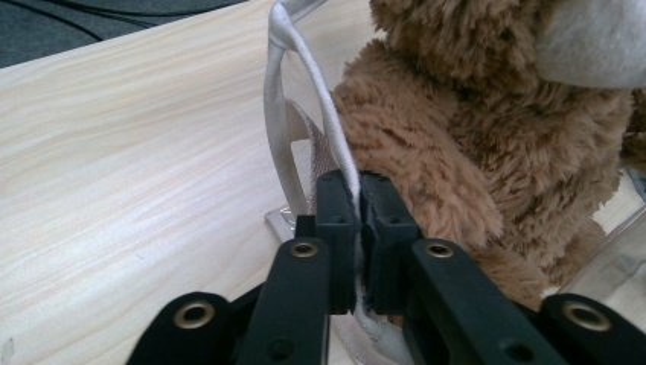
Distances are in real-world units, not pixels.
The direct distance between the spot at column 57, row 122 and the spot at column 41, row 72 works out to 0.057 metres.
The spot at column 151, row 292 lies at roughly 0.224 metres from the camera.
From the camera's viewpoint, the closer of the spot at column 93, row 193 and the spot at column 453, row 225 is the spot at column 453, row 225.
The straight-line distance between the spot at column 453, row 225 and the spot at column 151, row 292 is 0.203 metres.
The camera sees the spot at column 218, row 160 at a depth of 0.274 metres.
The spot at column 93, row 193 lies at a distance from the spot at column 125, row 184 of about 0.022 metres.
The picture puts the spot at column 125, row 184 at a depth of 0.253 metres.
The spot at column 57, row 122 has a depth from the camera of 0.266 metres.
